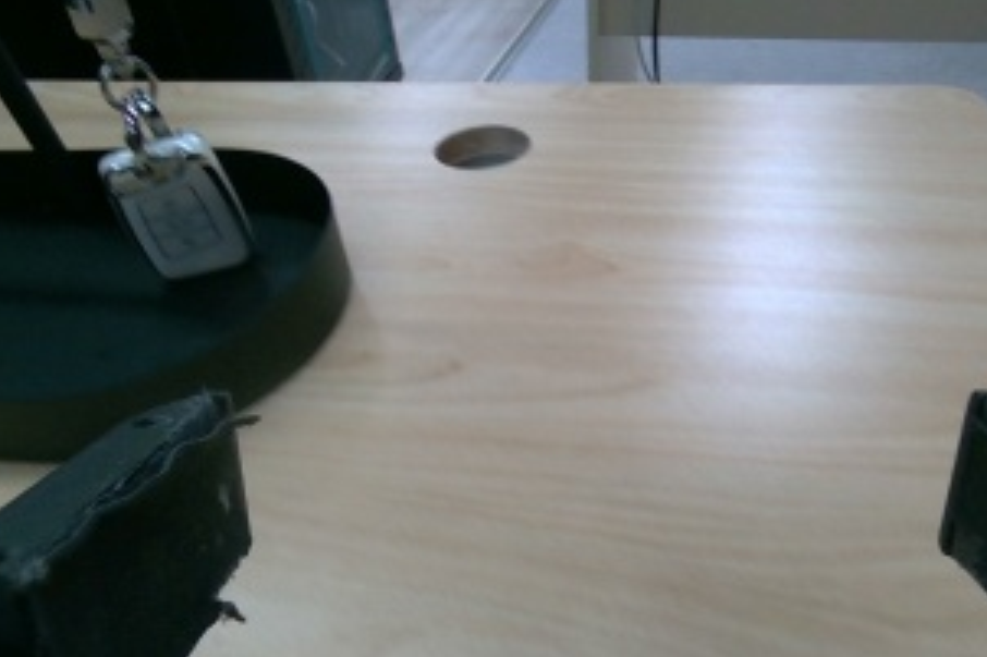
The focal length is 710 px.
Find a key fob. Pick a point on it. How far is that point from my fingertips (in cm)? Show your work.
Where the fingertips would meet: at (591, 416), depth ≈ 11.2 cm
Key fob: at (178, 204), depth ≈ 26.3 cm
Ahead = object depth − fingertip depth = 26.3 − 11.2 = 15.1 cm
Right of the fingertips ≈ -14.2 cm
Down from the fingertips ≈ -7.0 cm
Total distance = √(ahead² + right² + down²) = √(15.1² + (-14.2)² + (-7.0)²) = 21.9 cm
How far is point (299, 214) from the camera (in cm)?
30.7
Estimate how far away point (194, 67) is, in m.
1.387
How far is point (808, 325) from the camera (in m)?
0.247
